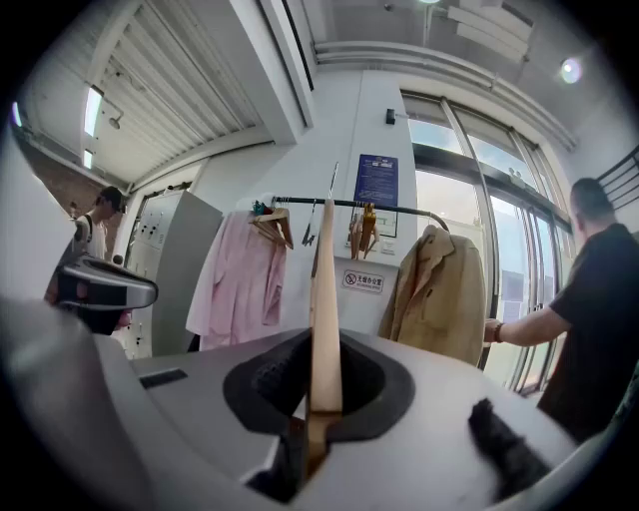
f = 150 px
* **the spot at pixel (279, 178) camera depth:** 3.9 feet
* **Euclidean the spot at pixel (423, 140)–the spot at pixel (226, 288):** 8.3 feet
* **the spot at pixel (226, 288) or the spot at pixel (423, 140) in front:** the spot at pixel (226, 288)
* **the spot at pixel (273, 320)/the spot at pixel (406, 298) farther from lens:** the spot at pixel (273, 320)
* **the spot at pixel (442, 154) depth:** 4.2 feet
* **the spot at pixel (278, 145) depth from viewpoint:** 4.3 feet
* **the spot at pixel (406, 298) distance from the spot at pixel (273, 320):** 2.4 feet
